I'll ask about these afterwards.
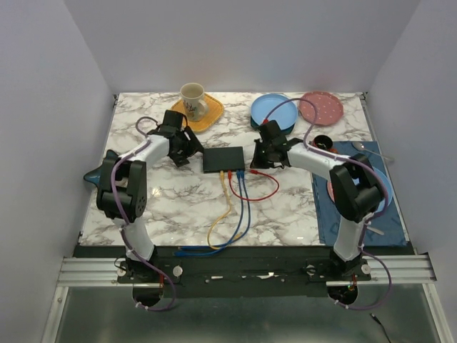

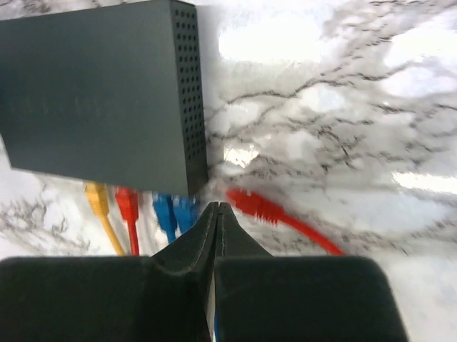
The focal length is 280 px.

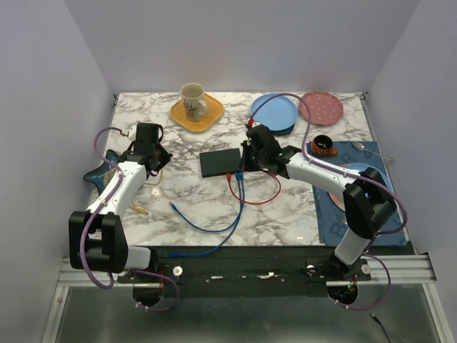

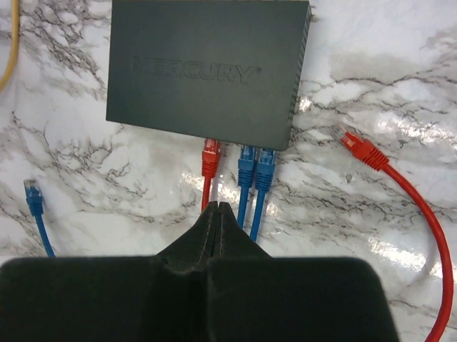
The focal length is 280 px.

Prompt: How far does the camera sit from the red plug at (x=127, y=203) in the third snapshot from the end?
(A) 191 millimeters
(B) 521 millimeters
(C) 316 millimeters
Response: A

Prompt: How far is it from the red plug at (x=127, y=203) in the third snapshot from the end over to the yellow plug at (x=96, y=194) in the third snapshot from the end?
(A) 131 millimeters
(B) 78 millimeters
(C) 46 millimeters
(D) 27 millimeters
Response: D

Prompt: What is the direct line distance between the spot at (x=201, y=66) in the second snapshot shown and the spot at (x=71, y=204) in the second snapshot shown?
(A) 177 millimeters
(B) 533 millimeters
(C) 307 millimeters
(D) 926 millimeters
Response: A

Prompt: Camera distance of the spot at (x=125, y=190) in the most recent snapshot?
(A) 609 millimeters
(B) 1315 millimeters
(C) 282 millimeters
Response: C

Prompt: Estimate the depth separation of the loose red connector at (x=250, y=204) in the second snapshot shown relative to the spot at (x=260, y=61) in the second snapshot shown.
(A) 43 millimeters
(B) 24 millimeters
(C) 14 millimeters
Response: B

